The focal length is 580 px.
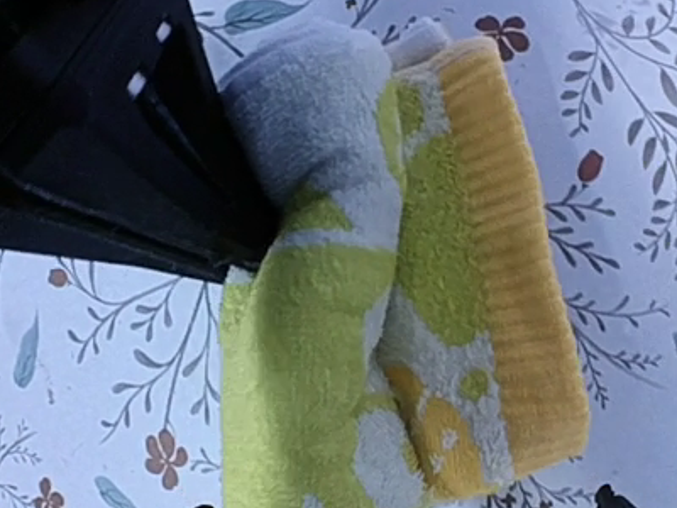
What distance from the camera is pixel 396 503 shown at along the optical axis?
0.376 feet

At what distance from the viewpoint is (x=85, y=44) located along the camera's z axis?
81 millimetres

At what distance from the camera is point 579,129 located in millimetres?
148

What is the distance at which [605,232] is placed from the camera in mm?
142

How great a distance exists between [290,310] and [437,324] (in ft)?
0.114

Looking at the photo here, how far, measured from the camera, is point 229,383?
123 millimetres

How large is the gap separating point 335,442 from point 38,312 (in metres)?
0.146

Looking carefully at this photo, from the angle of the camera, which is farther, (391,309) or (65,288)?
(65,288)

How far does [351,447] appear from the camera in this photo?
0.367ft

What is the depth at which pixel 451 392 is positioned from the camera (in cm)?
12.5

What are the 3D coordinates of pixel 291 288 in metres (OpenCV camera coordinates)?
(-0.009, 0.007, 0.117)

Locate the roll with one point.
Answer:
(366,361)

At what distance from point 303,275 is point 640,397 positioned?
9.3cm

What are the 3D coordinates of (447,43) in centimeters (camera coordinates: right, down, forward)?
(2.9, -5.7, 14.6)

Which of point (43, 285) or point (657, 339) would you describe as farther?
point (43, 285)

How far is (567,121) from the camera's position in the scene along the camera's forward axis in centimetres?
14.9

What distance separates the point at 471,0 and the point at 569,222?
0.249 ft

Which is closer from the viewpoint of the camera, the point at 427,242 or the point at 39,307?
the point at 427,242
